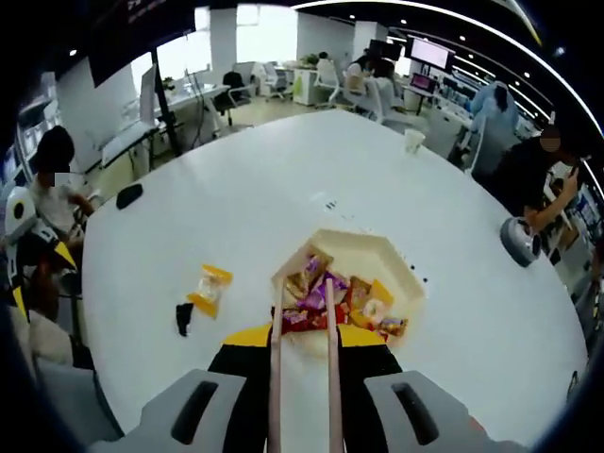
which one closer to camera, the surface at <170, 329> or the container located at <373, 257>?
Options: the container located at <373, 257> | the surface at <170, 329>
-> the surface at <170, 329>
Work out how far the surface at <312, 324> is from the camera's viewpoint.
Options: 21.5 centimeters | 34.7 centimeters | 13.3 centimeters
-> 21.5 centimeters
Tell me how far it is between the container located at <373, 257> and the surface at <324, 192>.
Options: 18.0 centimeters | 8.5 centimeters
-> 18.0 centimeters
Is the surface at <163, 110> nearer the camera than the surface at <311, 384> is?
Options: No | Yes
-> No
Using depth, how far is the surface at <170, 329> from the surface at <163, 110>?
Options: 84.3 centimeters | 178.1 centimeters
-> 84.3 centimeters
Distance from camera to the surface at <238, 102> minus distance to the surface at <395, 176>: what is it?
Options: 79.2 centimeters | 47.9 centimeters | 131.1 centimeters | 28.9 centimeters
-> 131.1 centimeters
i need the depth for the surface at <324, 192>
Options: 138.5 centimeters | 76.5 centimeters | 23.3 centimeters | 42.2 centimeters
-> 42.2 centimeters
